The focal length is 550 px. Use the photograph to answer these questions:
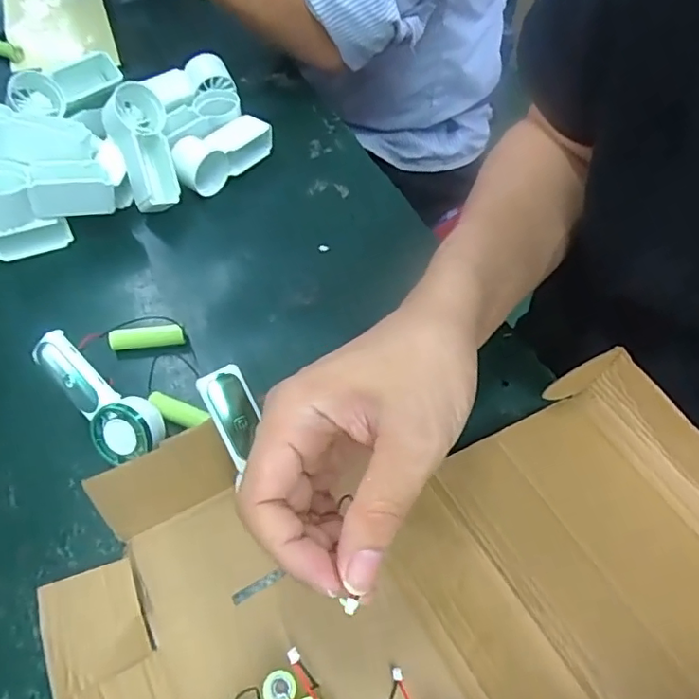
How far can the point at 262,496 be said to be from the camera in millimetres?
214

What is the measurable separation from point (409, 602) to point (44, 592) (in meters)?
0.189

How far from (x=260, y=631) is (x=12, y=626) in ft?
0.433

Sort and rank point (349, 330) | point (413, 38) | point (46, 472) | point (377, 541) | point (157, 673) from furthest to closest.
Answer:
point (413, 38)
point (349, 330)
point (46, 472)
point (157, 673)
point (377, 541)

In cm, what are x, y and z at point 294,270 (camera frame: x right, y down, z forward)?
(-4.3, -6.1, 42.5)

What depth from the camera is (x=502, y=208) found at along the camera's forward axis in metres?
0.312

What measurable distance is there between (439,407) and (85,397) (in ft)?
0.721

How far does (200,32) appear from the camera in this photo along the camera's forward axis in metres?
0.657

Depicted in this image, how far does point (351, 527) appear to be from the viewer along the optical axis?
0.217m

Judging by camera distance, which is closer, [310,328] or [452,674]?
[452,674]

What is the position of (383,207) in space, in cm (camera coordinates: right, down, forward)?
(2.8, -11.9, 46.3)

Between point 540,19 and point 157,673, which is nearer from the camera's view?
point 157,673

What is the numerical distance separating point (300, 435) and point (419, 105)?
22.08 inches

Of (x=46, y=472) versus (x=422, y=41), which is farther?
(x=422, y=41)

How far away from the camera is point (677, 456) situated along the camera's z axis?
32.4cm

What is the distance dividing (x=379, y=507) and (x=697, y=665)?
0.195 meters

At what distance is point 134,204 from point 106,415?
0.693 feet

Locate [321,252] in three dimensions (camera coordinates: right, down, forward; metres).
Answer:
(-0.022, -0.076, 0.434)

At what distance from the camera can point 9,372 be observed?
37.4 cm

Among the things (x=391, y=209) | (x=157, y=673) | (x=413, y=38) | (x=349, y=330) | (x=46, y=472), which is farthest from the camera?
(x=413, y=38)

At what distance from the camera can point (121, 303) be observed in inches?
16.26

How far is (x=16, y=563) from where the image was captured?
30.8 centimetres

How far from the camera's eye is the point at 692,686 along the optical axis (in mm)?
268
